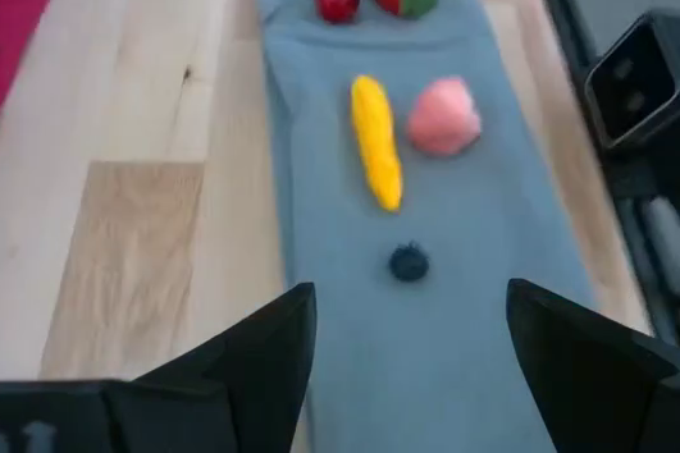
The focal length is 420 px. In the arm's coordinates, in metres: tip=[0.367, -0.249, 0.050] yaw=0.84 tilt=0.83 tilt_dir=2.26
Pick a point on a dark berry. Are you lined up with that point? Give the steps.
Dark berry: pixel (407, 262)
Going straight down, the gripper lands at: (380, 336)
Error right in the image ≈ 0.010 m
Error up in the image ≈ 0.026 m
Image right, in the arm's axes = (cos(yaw), sin(yaw)) = (cos(0.84), sin(0.84)) = (0.667, 0.745)
Image up, in the arm's axes = (-sin(yaw), cos(yaw)) = (-0.745, 0.667)
Move = error right · image right + error up · image up = 0.010 · (0.667, 0.745) + 0.026 · (-0.745, 0.667) = (-0.013, 0.025) m
New position = tip + move = (0.367, -0.249) + (-0.013, 0.025) = (0.354, -0.224) m
Distance to move = √((-0.013)² + 0.025²) = 0.028 m
Lined up (within 0.02 m)? 0.028 ≥ 0.02, so no
